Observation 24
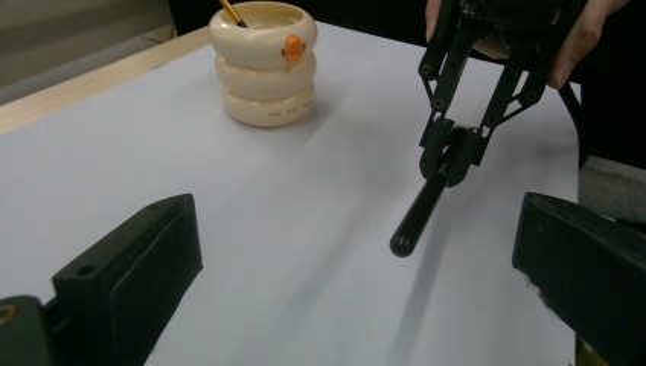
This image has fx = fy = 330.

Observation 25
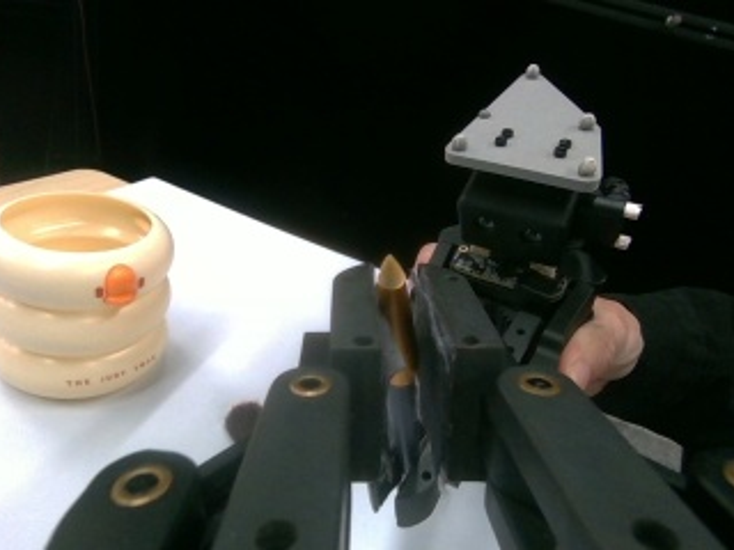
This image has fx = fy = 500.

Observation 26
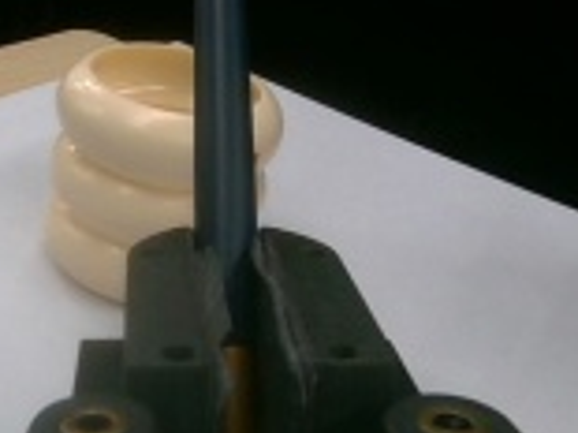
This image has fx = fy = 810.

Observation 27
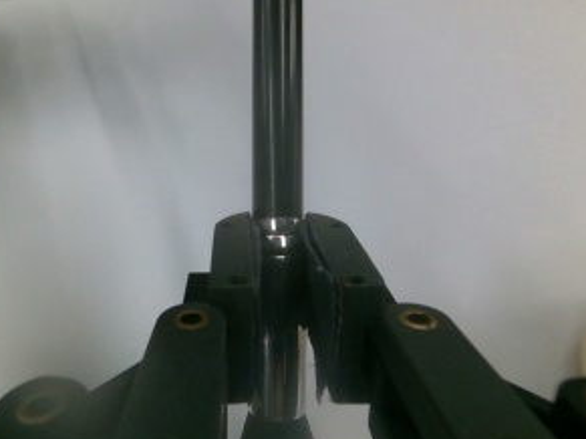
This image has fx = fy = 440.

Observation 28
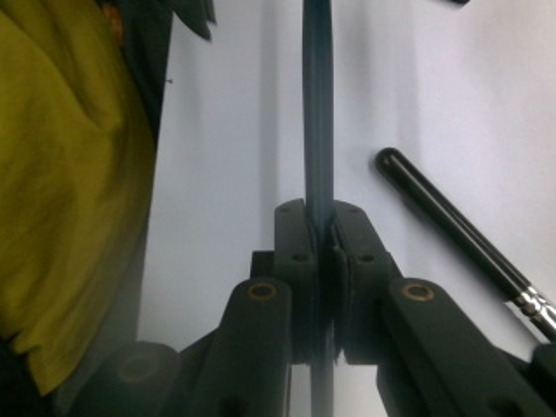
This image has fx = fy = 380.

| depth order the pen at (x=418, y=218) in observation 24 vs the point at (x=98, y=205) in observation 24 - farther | The point at (x=98, y=205) in observation 24. |
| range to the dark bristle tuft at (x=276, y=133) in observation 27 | 3 inches. |
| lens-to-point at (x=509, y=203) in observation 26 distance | 22 inches. |
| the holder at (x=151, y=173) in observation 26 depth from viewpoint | 13 inches. |
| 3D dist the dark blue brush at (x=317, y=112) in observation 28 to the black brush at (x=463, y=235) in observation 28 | 3 inches. |
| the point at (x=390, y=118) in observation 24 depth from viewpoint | 15 inches. |
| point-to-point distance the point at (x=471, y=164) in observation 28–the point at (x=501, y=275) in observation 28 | 2 inches. |
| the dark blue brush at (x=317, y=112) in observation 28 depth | 4 inches. |
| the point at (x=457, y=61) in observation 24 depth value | 8 inches. |
